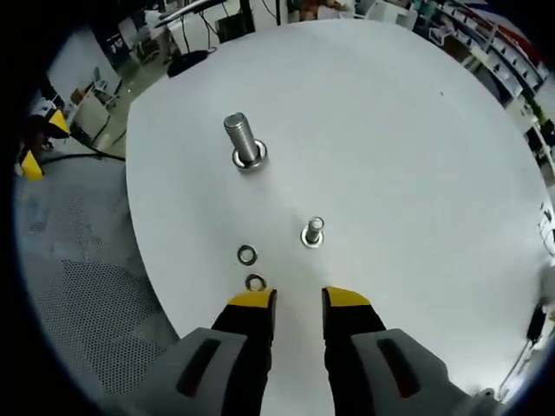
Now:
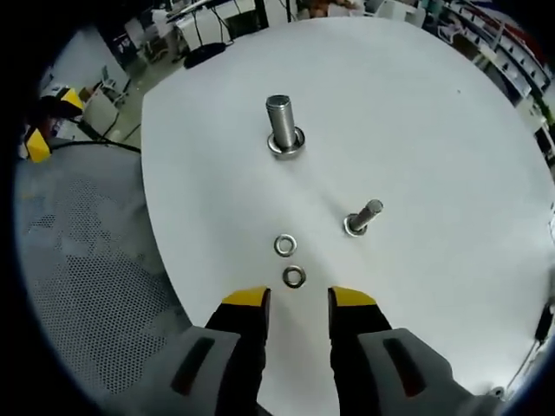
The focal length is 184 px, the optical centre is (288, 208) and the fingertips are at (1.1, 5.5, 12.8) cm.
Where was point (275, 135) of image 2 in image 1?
[238, 151]
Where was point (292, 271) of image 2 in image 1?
[254, 279]
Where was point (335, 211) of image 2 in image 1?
[293, 222]
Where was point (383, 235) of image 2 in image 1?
[341, 244]
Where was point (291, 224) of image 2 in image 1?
[253, 234]
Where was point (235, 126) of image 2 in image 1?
[207, 139]
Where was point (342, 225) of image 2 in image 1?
[300, 236]
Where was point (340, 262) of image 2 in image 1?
[298, 270]
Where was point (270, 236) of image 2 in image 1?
[234, 246]
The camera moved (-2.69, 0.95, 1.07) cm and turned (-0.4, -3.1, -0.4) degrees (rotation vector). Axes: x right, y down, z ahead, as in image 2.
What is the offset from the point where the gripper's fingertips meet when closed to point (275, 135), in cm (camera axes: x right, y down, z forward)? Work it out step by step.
Match in image 1: (238, 151)
Lens distortion: too large to triangulate
Depth ≈ 15.7 cm
Right of the camera ≈ -1.2 cm
Down from the camera ≈ -6.6 cm
From the fingertips = (right, down, depth) - fingertips = (-1.2, -6.6, 15.7) - (1.1, 5.5, 12.8) = (-2.3, -12.1, 2.9) cm
Between the fingers? no
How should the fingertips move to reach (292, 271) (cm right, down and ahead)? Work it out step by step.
Match in image 1: (254, 279)
Lens distortion: too large to triangulate
Depth ≈ 15.0 cm
Right of the camera ≈ 0.3 cm
Down from the camera ≈ 5.4 cm
From the fingertips = (right, down, depth) - fingertips = (0.3, 5.4, 15.0) - (1.1, 5.5, 12.8) = (-0.8, -0.1, 2.2) cm
Between the fingers? no
